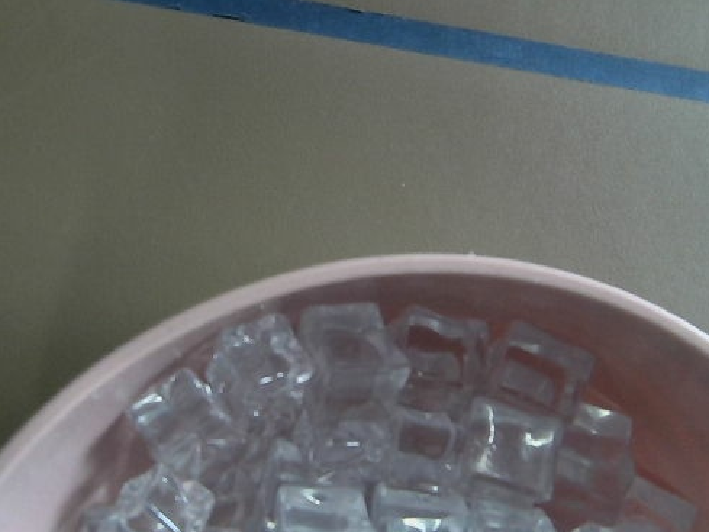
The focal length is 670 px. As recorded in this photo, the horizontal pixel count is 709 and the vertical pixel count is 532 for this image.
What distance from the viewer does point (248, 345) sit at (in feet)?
0.528

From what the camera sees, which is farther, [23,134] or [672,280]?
[672,280]

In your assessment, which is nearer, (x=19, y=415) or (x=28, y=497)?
(x=28, y=497)

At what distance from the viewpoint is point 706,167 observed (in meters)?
0.230

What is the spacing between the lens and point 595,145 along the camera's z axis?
226 mm

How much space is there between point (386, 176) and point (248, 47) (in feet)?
0.199

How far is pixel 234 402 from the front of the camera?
165 millimetres

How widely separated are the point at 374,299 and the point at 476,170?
2.99 inches

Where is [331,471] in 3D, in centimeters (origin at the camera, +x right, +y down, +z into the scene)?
(-0.6, 5.2, 17.0)

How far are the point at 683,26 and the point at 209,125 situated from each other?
0.533ft

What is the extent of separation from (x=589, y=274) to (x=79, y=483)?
0.168 metres

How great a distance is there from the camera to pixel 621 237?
9.00 inches

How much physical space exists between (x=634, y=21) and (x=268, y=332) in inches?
6.44

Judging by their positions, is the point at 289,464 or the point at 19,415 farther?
the point at 19,415

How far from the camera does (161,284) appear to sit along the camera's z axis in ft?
0.710

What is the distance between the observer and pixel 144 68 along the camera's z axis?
8.32 inches

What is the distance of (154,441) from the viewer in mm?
165

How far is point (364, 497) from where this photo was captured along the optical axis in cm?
17.0

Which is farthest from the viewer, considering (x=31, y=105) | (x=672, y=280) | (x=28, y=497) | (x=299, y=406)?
(x=672, y=280)

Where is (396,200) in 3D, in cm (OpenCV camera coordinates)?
(1.4, -2.2, 22.1)

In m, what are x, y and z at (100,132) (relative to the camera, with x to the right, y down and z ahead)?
(-0.081, -0.042, 0.211)

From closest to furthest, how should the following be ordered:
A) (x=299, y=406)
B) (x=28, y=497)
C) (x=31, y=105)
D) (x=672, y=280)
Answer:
(x=28, y=497) < (x=299, y=406) < (x=31, y=105) < (x=672, y=280)

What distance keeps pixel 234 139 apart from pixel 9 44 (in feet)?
0.247
